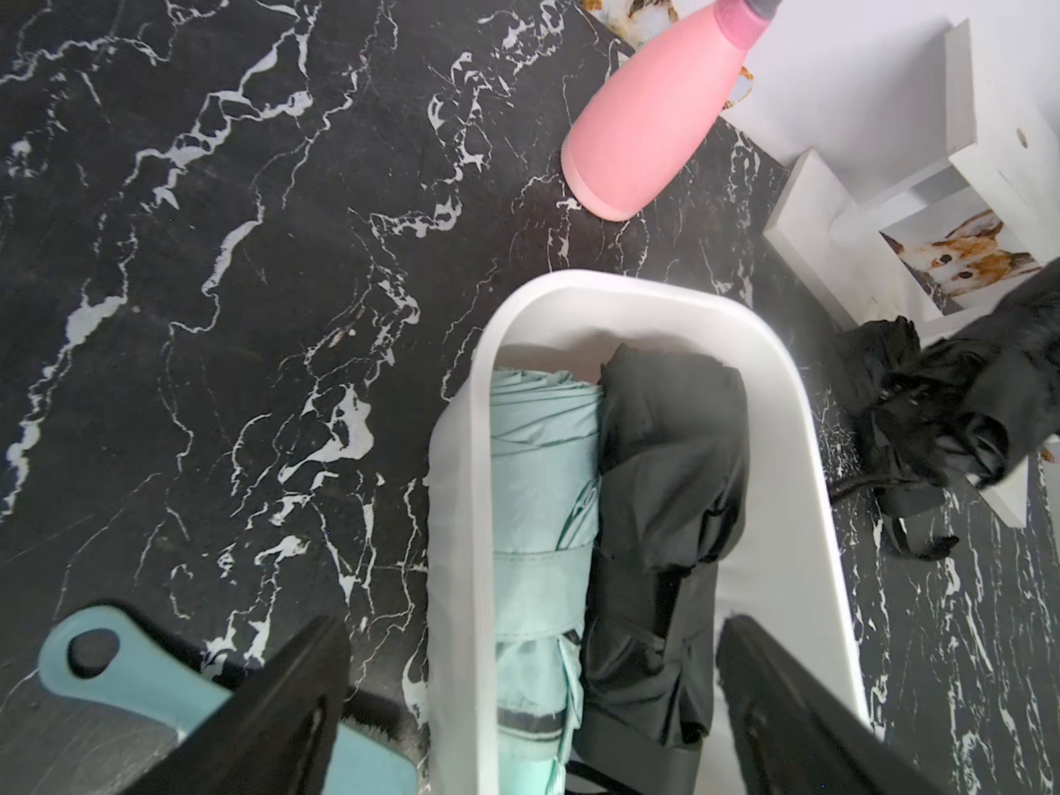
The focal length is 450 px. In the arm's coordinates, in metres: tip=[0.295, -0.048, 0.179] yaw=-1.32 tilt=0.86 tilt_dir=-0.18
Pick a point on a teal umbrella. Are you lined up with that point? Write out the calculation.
Teal umbrella: at (544, 409)
Going straight down, the gripper lands at: (487, 614)
Gap right in the image ≈ 0.032 m
Gap up in the image ≈ 0.064 m
Image right, in the arm's axes = (cos(yaw), sin(yaw)) = (cos(-1.32), sin(-1.32)) = (0.248, -0.969)
Image up, in the arm's axes = (-sin(yaw), cos(yaw)) = (0.969, 0.248)
Move = gap right * image right + gap up * image up = 0.032 * (0.248, -0.969) + 0.064 * (0.969, 0.248) = (0.070, -0.015) m
Goal = tip + move = (0.295, -0.048) + (0.070, -0.015) = (0.365, -0.063) m
Length of the move = sqrt(0.070^2 + (-0.015)^2) = 0.072 m
Lined up (within 0.02 m)? 0.072 >= 0.02, so no
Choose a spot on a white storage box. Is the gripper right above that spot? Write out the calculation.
White storage box: at (561, 324)
Going straight down, the gripper lands at: (487, 614)
Gap right in the image ≈ 0.036 m
Gap up in the image ≈ 0.097 m
Image right, in the arm's axes = (cos(yaw), sin(yaw)) = (cos(-1.32), sin(-1.32)) = (0.248, -0.969)
Image up, in the arm's axes = (-sin(yaw), cos(yaw)) = (0.969, 0.248)
Move = gap right * image right + gap up * image up = 0.036 * (0.248, -0.969) + 0.097 * (0.969, 0.248) = (0.103, -0.011) m
Goal = tip + move = (0.295, -0.048) + (0.103, -0.011) = (0.398, -0.059) m
Length of the move = sqrt(0.103^2 + (-0.011)^2) = 0.104 m
Lined up (within 0.02 m)? 0.104 >= 0.02, so no
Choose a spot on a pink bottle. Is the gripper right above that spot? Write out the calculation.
Pink bottle: at (645, 122)
Going straight down, the gripper lands at: (487, 614)
Gap right in the image ≈ 0.117 m
Gap up in the image ≈ 0.256 m
Image right, in the arm's axes = (cos(yaw), sin(yaw)) = (cos(-1.32), sin(-1.32)) = (0.248, -0.969)
Image up, in the arm's axes = (-sin(yaw), cos(yaw)) = (0.969, 0.248)
Move = gap right * image right + gap up * image up = 0.117 * (0.248, -0.969) + 0.256 * (0.969, 0.248) = (0.277, -0.050) m
Goal = tip + move = (0.295, -0.048) + (0.277, -0.050) = (0.572, -0.098) m
Length of the move = sqrt(0.277^2 + (-0.050)^2) = 0.281 m
Lined up (within 0.02 m)? 0.281 >= 0.02, so no
